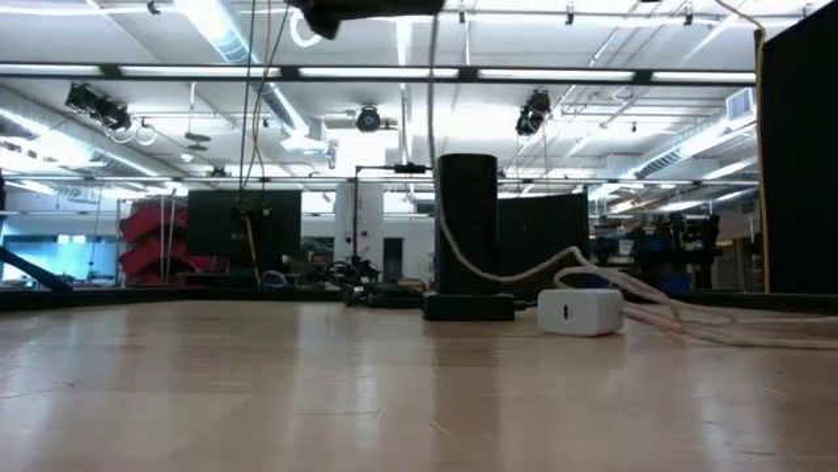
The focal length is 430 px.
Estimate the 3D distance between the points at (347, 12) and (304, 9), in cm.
5.9
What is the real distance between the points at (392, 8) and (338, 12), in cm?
3.8
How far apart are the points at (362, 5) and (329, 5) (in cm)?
2.6
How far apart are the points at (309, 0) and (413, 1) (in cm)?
7.9
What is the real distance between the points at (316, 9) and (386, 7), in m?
0.100
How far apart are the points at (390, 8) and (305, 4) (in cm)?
8.7
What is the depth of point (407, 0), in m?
0.267
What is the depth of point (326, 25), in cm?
32.9
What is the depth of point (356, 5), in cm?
27.8
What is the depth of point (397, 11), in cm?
27.8
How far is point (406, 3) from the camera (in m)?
0.267
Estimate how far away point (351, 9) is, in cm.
27.9
